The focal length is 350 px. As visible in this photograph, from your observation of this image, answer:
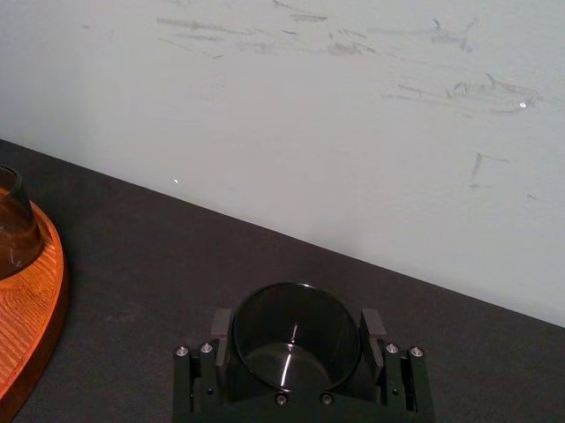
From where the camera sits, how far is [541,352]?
26.8cm

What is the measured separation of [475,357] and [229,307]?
0.186 m

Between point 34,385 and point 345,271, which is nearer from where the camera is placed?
point 34,385

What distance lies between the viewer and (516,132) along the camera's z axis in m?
0.241

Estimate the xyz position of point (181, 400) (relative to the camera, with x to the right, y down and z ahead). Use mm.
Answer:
(-40, 72, 135)

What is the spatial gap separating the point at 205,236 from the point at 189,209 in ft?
0.160

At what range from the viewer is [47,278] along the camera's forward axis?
9.96 inches

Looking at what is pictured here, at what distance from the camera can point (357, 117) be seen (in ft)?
0.888

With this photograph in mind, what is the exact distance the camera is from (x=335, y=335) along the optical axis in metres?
0.192

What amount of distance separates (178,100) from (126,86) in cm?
5.7

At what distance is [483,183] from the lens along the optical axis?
265 millimetres

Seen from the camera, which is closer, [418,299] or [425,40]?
[425,40]

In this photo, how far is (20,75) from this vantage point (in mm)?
364

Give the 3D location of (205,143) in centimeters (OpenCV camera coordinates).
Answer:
(-7.5, -7.0, 32.8)

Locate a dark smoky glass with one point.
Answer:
(297, 339)

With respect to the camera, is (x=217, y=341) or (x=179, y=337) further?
(x=179, y=337)

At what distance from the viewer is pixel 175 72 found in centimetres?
30.2

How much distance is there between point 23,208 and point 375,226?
0.915 feet
